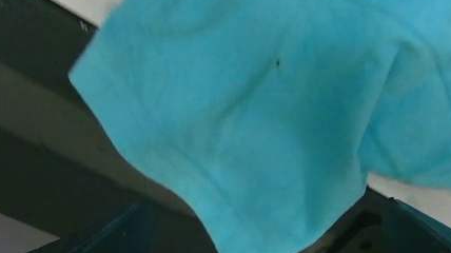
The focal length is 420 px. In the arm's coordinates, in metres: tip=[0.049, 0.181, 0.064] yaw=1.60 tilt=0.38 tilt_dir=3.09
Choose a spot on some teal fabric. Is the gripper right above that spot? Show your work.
Teal fabric: at (296, 49)
Spot straight below the gripper: (264, 149)
Error right in the image ≈ 0.013 m
Error up in the image ≈ 0.046 m
Image right, in the arm's axes = (cos(yaw), sin(yaw)) = (cos(1.60), sin(1.60)) = (-0.029, 1.000)
Image up, in the arm's axes = (-sin(yaw), cos(yaw)) = (-1.000, -0.029)
Move = error right × image right + error up × image up = 0.013 × (-0.029, 1.000) + 0.046 × (-1.000, -0.029) = (-0.046, 0.012) m
Target = tip + move = (0.049, 0.181) + (-0.046, 0.012) = (0.003, 0.193) m
Length of the move = √((-0.046)² + 0.012²) = 0.048 m
Lined up (within 0.02 m)? 0.048 ≥ 0.02, so no
